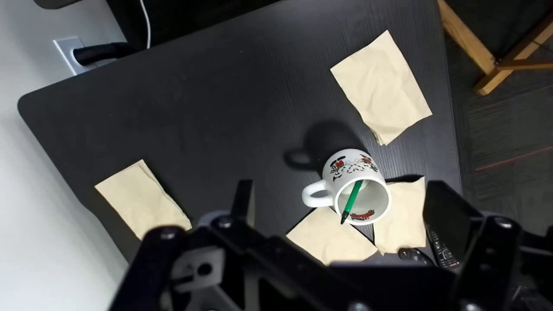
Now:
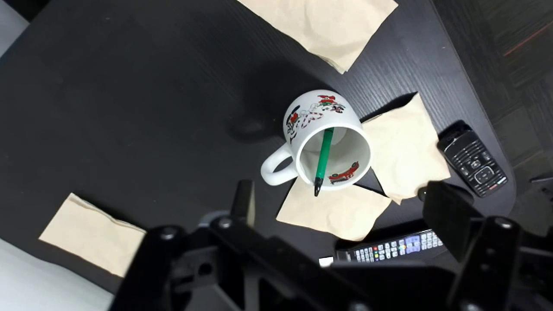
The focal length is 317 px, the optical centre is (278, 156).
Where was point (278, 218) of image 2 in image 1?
[288, 235]
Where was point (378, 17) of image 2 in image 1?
[416, 117]
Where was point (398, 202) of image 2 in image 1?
[382, 253]
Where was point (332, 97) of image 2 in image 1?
[369, 159]
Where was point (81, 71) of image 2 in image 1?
[203, 77]
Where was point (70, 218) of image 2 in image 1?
[129, 179]
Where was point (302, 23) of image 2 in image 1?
[367, 102]
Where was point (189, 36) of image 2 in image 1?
[289, 83]
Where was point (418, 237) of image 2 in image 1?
hidden
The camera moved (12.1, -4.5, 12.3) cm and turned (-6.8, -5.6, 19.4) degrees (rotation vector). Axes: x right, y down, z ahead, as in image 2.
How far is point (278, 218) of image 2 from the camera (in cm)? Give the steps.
Match in image 1: (288, 235)
Lens distortion: small
With the camera's turn undone = (288, 235) rotated by (6.8, 5.6, -19.4) degrees = (337, 185)
Shift in x = 337 - 278 = 59 px
Pixels from centre = 337 - 278 = 59 px
Depth = (focal length * move right - pixels from centre * move ahead) / shift = (317 * 12.1 - 59 * 12.3) / 59 = (3835.7 - 725.7) / 59 = 3110 / 59 = 52.7 cm
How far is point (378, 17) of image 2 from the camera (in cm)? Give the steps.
Match in image 1: (416, 117)
Lens distortion: small
With the camera's turn undone = (416, 117) rotated by (6.8, 5.6, -19.4) degrees = (430, 23)
Shift in x = 430 - 378 = 52 px
Pixels from centre = 430 - 278 = 152 px
Depth = (focal length * move right - pixels from centre * move ahead) / shift = (317 * 12.1 - 152 * 12.3) / 52 = (3835.7 - 1869.6) / 52 = 1966.1 / 52 = 37.8 cm
